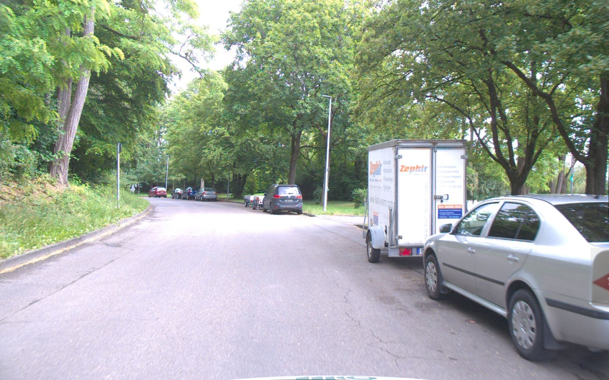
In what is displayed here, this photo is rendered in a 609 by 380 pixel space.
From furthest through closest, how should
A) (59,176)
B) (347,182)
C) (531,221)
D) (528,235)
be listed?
(347,182) → (59,176) → (528,235) → (531,221)

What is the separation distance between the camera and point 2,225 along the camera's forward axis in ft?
37.1

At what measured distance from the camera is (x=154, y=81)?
1008 inches

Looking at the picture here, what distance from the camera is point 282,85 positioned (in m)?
28.9

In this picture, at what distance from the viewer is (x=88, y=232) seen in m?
13.6

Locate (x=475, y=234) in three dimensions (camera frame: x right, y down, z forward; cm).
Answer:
(215, 59, 662)

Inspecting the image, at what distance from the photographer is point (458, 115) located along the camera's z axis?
16962 mm

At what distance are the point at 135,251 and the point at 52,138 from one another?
8.49 meters

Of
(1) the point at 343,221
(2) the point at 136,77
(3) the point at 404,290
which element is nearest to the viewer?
(3) the point at 404,290

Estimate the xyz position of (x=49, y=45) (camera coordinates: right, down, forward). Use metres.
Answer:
(-4.99, -2.59, 9.84)

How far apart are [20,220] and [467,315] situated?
989 cm

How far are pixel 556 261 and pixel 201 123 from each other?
181ft

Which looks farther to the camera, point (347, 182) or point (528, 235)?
point (347, 182)

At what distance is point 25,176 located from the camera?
54.9ft

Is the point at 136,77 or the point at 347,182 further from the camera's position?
the point at 347,182

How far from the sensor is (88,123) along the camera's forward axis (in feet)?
91.3

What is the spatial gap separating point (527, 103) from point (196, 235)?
10828 mm

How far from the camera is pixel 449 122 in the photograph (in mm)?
16161

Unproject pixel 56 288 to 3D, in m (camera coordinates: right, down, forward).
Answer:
(-3.70, 1.42, 7.49)

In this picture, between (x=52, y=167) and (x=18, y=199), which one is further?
(x=52, y=167)

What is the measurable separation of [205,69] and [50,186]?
994cm

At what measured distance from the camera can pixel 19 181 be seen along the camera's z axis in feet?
52.7

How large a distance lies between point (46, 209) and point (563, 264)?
12.1 m
